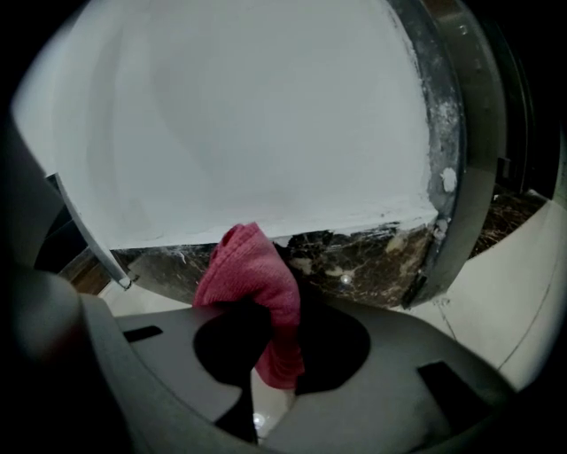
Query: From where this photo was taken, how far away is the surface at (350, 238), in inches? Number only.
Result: 3.1
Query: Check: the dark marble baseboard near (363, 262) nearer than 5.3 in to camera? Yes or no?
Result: Yes
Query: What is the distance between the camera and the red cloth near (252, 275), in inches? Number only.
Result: 3.2
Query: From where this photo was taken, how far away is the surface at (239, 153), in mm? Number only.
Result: 78
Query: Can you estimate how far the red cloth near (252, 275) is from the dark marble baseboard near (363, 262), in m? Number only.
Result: 0.077
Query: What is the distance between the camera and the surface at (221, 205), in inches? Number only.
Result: 3.7
